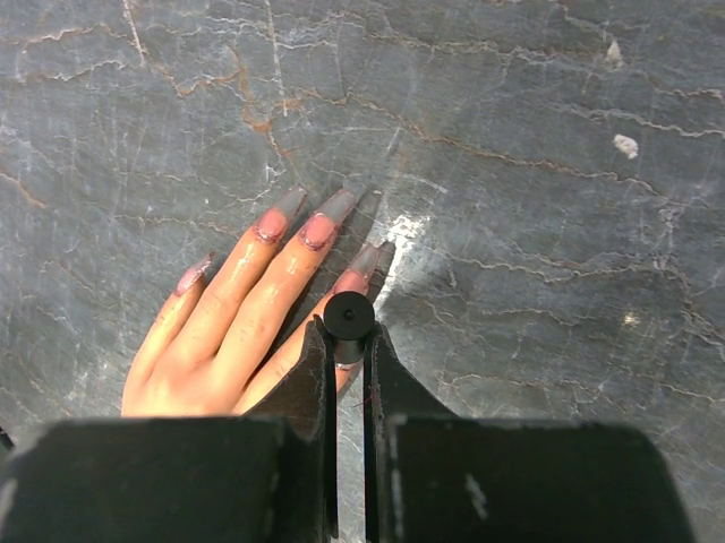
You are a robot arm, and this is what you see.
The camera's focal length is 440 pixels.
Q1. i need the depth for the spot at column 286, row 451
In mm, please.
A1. 42 mm

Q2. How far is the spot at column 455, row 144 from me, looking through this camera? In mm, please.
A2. 152 mm

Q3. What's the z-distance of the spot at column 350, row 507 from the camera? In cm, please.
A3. 19.0 cm

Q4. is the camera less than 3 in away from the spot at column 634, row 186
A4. No

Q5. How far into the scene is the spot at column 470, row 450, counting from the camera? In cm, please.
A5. 3.4 cm

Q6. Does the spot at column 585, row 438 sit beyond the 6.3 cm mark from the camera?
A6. No

